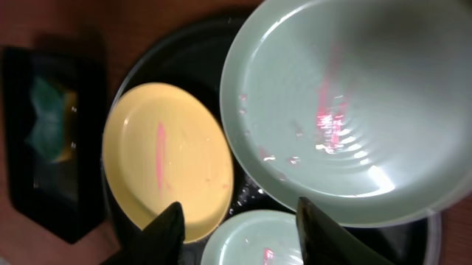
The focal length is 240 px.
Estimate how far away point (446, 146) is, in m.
0.18
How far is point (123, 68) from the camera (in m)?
0.32
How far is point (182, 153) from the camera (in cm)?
28.4
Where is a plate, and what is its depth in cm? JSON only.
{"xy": [167, 164], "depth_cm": 29.7}
